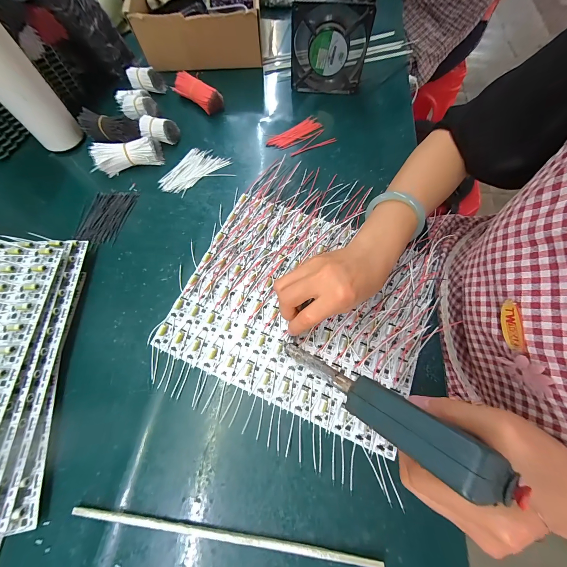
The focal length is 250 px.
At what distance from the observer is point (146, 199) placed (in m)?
0.367

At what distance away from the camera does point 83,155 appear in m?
0.398

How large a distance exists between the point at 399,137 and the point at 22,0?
551 millimetres

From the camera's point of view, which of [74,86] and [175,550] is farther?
[74,86]

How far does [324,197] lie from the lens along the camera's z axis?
36.9 centimetres

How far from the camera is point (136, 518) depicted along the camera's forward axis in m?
0.228

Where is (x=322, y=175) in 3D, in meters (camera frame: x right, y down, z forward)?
(0.060, -0.168, 0.388)

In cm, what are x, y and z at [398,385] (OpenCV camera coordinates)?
(12.7, 11.2, 27.5)

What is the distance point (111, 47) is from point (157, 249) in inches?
14.48

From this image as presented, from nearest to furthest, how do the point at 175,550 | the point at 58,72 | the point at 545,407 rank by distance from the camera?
1. the point at 545,407
2. the point at 175,550
3. the point at 58,72

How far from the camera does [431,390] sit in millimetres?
274

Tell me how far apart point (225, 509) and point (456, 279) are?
377 mm

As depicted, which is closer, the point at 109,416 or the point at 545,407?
the point at 545,407

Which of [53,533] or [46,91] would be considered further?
[46,91]

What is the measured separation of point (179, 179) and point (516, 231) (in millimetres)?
408

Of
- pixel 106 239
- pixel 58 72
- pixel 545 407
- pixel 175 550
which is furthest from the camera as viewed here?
pixel 58 72

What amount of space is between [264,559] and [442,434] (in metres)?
0.210

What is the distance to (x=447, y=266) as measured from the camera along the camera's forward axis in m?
0.362

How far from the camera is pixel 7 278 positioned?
0.276 m

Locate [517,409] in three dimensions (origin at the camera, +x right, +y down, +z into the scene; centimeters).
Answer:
(21.3, 11.4, 22.6)

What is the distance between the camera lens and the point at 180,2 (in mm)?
413

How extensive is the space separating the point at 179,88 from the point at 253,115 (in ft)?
0.433

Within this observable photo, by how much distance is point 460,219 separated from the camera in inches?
16.52
